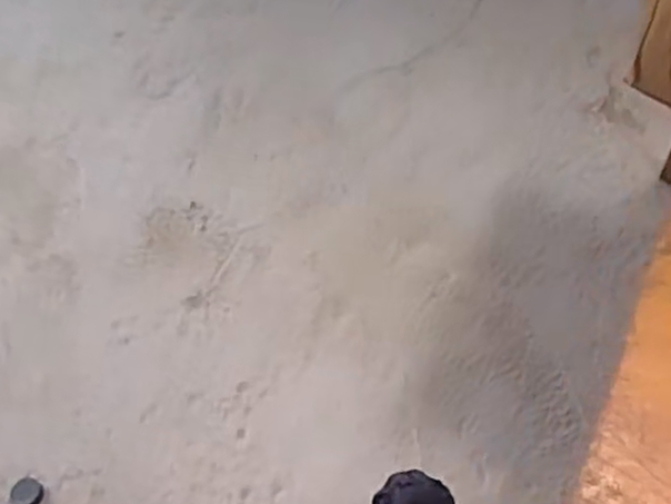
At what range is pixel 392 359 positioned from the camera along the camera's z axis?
95.5 cm

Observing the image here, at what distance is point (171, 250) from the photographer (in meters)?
1.050

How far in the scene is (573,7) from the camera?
1.241 meters

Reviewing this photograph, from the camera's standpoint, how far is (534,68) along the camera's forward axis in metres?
1.193

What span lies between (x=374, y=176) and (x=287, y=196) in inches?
4.90

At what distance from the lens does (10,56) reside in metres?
1.230

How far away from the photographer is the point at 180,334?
0.991m

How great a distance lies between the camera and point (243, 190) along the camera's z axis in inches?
42.93

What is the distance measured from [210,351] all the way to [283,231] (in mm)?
187

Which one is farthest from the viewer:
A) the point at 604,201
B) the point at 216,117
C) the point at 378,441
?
the point at 216,117

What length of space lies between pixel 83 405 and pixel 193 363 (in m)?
0.139

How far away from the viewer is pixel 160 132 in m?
1.152

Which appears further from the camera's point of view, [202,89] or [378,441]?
[202,89]

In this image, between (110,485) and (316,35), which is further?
(316,35)

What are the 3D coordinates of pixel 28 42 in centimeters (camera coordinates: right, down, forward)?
(-47.3, -32.2, 124.1)

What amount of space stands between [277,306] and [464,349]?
239 millimetres

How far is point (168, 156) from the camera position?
44.55 inches

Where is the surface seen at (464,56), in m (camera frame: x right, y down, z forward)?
(0.198, -0.298, 1.211)

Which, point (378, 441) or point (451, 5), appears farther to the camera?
point (451, 5)

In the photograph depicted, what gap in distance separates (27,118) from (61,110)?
0.162ft

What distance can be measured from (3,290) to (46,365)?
0.119 m

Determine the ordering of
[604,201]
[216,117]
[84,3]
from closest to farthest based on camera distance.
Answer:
[604,201] < [216,117] < [84,3]

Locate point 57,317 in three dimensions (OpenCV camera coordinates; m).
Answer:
(-0.351, 0.083, 1.010)
